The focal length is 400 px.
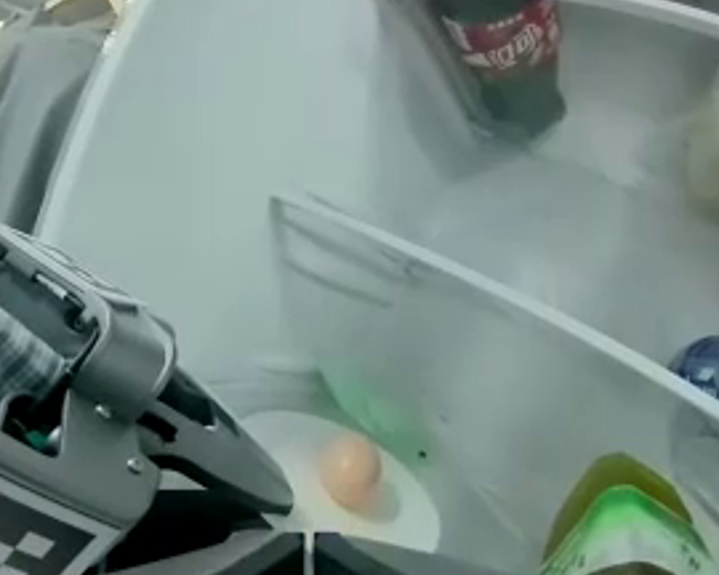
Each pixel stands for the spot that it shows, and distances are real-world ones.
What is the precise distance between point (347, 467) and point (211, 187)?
0.20 m

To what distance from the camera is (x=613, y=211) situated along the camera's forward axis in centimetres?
43.4

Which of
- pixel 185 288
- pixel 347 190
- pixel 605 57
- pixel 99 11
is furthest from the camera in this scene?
pixel 99 11

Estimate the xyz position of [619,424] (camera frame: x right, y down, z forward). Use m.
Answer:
(0.284, 0.138, 0.385)

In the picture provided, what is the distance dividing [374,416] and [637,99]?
47.7 cm

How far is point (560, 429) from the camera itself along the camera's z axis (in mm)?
412

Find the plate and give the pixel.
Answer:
[387,517]

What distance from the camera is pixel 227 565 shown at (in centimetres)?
7.5

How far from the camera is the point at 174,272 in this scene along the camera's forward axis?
264 mm

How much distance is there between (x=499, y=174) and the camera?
507 millimetres

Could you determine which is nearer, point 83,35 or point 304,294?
point 304,294

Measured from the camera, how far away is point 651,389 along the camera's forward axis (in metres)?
0.38

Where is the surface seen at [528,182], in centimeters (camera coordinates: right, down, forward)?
(20.8, -13.2, 48.8)

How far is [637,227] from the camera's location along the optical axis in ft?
1.37

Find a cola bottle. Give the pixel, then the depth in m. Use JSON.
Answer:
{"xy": [491, 9], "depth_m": 0.291}

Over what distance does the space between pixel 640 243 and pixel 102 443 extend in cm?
51.1

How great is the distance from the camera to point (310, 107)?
302 mm

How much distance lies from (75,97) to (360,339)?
19.09 inches

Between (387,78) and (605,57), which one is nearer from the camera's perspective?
(387,78)
